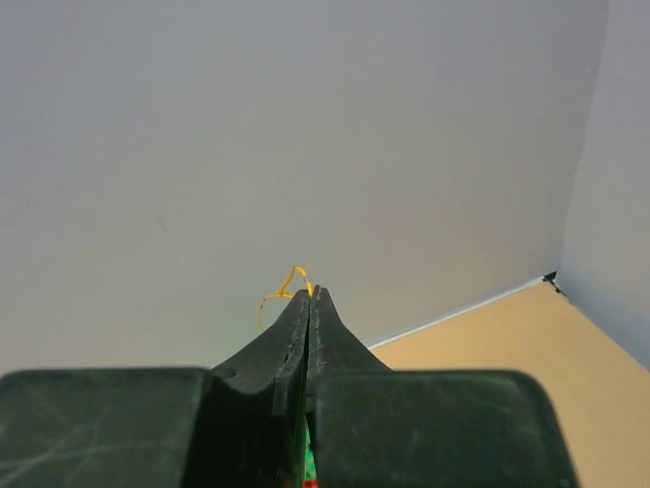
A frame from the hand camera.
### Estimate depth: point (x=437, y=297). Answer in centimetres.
Relative to the camera, point (x=437, y=297) sits at a depth of 61 centimetres.

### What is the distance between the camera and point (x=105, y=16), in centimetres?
Seen from the camera, point (x=105, y=16) lies at a depth of 31 centimetres.

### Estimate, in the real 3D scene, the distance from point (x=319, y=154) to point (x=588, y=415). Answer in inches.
The estimated distance from point (x=588, y=415) to point (x=319, y=154) is 18 inches.

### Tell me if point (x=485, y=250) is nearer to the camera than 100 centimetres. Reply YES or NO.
YES.

